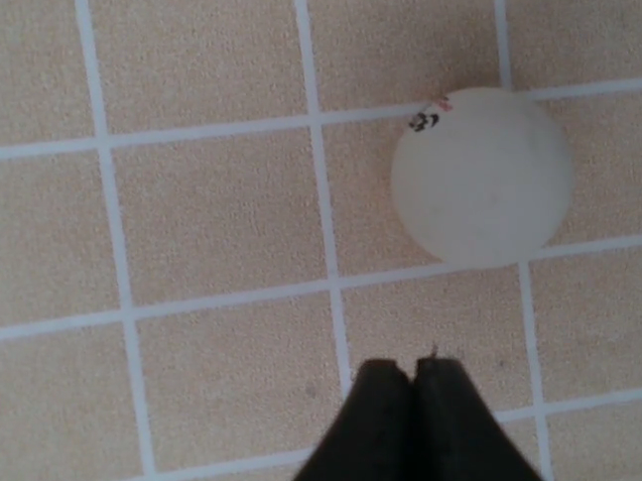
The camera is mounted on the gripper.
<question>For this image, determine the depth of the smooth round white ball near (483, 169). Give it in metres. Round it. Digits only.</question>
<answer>0.18</answer>
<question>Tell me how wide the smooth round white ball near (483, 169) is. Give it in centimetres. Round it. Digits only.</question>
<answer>4</answer>
